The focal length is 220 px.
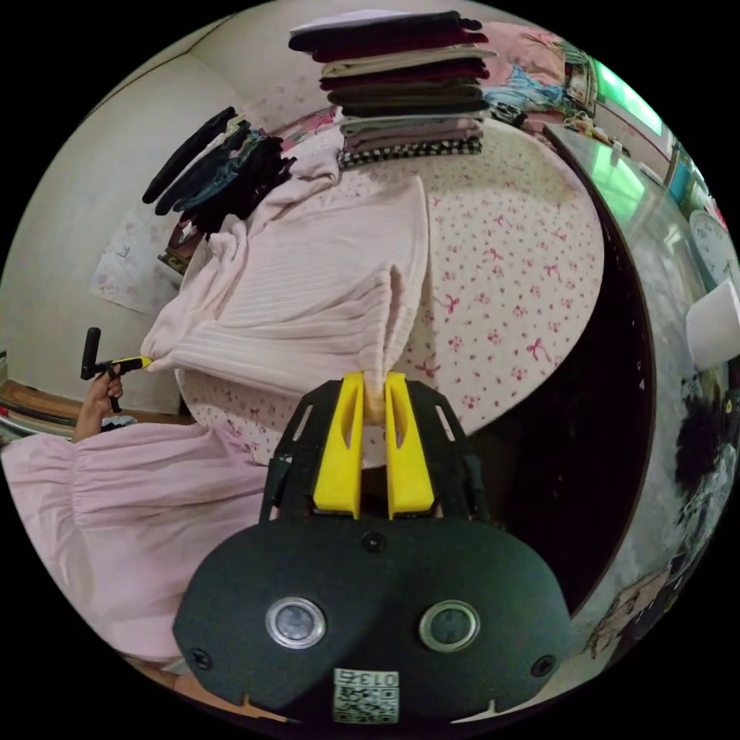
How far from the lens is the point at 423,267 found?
294 mm

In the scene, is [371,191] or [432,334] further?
[371,191]

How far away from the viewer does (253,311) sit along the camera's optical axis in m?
0.398

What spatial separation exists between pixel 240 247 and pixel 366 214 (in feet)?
1.289

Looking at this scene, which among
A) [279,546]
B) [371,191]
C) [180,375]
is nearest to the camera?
[279,546]

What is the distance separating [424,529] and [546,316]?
32.0 cm

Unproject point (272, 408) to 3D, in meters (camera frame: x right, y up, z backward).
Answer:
(-0.171, -0.057, -0.353)

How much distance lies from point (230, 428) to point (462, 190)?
2.197 feet

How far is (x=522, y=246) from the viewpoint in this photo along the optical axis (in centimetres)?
26.0

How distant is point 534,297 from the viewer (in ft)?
0.798

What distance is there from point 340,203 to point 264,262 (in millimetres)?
230

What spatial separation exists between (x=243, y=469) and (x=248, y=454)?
0.037 meters

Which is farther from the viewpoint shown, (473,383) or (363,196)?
(363,196)

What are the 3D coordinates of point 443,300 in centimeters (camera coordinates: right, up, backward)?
(10.5, 10.9, -28.8)

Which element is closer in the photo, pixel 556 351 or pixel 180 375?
pixel 556 351

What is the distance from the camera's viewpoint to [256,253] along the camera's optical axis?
0.472 metres

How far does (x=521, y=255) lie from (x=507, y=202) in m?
0.144

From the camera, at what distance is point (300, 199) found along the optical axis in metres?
0.466

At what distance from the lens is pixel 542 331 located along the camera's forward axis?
0.233 metres

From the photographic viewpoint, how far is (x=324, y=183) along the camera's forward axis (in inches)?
17.16

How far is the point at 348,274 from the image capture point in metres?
0.343

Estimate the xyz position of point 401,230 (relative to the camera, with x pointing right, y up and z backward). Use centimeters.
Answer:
(5.6, 25.7, -33.1)

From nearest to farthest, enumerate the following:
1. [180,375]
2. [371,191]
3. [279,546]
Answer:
[279,546]
[371,191]
[180,375]
